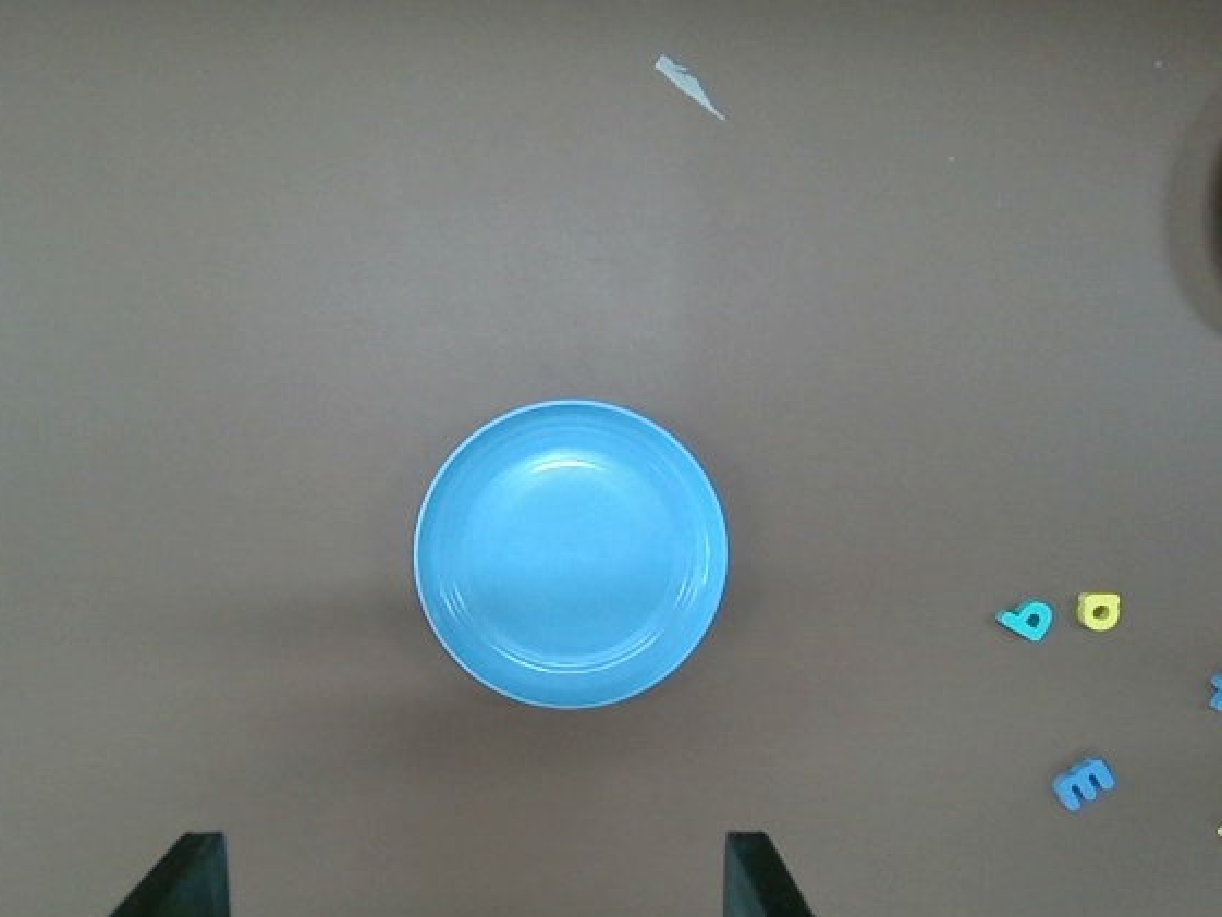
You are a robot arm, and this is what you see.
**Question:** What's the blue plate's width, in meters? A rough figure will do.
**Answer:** 0.20

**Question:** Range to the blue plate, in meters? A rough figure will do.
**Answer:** 0.55

